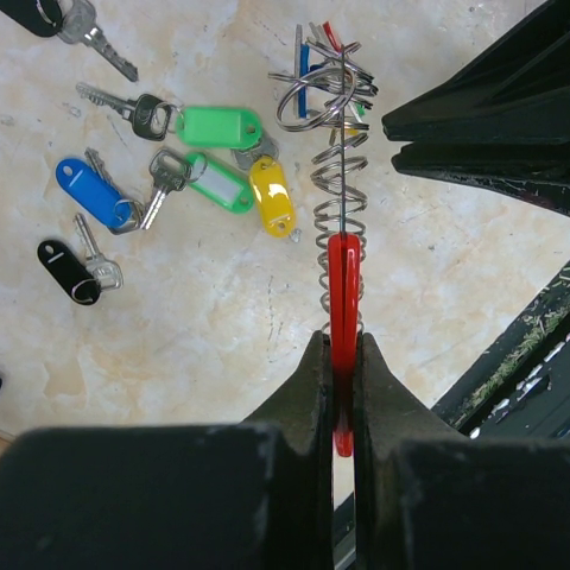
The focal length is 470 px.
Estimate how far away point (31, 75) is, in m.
0.26
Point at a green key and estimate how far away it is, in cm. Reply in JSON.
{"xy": [208, 127], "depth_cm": 26.6}
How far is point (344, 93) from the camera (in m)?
0.15
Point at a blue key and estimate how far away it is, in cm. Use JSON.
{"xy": [78, 181], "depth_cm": 27.5}
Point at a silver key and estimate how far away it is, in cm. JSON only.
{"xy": [102, 267], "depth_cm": 30.0}
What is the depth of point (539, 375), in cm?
35.5
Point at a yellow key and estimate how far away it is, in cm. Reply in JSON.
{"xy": [265, 177], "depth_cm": 27.4}
